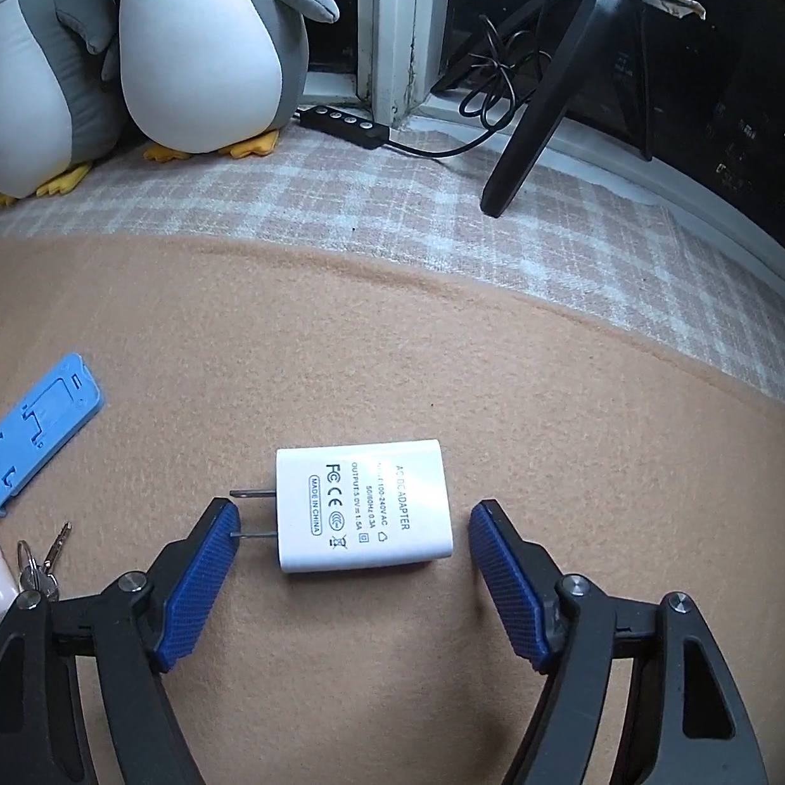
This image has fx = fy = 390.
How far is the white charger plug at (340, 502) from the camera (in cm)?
10.5
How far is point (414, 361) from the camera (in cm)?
14.3
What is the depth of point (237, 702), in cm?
9.3
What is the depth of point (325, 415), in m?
0.13
